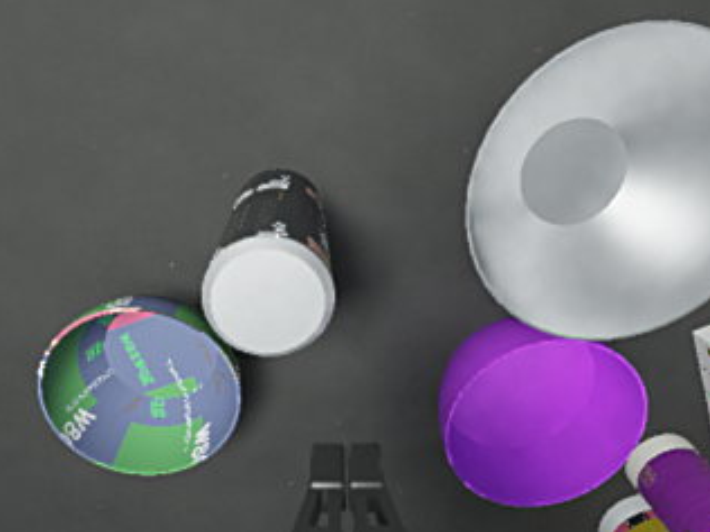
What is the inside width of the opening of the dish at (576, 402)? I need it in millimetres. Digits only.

126

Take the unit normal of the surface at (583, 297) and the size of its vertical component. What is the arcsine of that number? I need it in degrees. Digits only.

39

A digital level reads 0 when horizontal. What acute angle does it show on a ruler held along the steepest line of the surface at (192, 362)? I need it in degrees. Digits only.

0

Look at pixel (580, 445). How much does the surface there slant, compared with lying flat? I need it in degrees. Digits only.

77

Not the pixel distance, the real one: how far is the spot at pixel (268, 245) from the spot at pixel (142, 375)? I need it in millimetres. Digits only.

209

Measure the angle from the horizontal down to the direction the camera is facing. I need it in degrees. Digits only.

67

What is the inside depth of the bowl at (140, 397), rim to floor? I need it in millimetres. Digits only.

50

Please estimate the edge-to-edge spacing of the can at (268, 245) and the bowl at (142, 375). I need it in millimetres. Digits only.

41

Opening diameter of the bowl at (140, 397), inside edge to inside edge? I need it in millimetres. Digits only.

111

